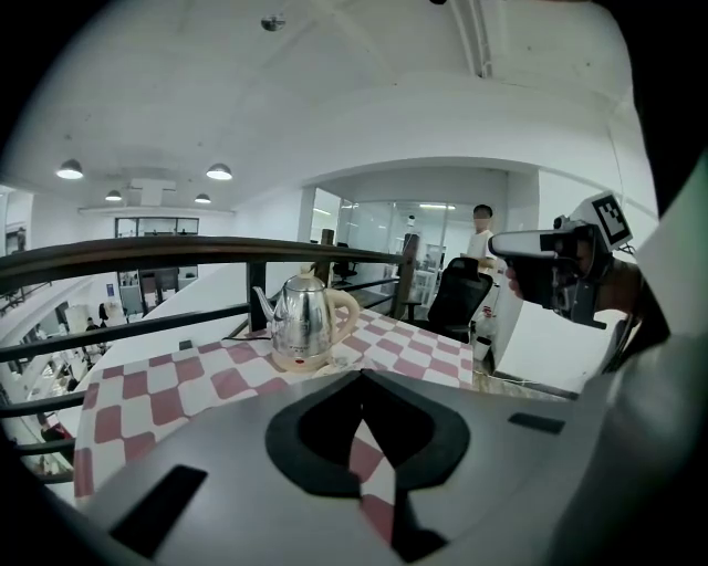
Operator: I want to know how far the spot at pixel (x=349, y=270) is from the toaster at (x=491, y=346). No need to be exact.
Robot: No toaster in view.
Operator: distance from camera to the spot at pixel (x=417, y=203)? No need to be exact.
Robot: 3.4 meters.
